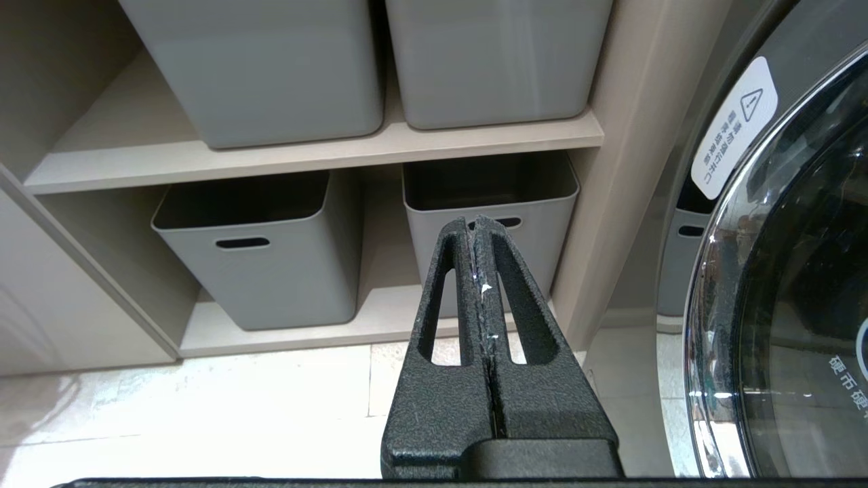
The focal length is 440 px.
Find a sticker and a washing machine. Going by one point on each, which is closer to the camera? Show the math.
Sticker: pixel (748, 107), depth ≈ 29.1 cm
Washing machine: pixel (763, 275), depth ≈ 32.7 cm
Compare the depths: 29.1 < 32.7
Answer: sticker
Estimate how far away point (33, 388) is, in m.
0.826
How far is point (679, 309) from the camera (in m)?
0.391
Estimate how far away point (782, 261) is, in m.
0.315
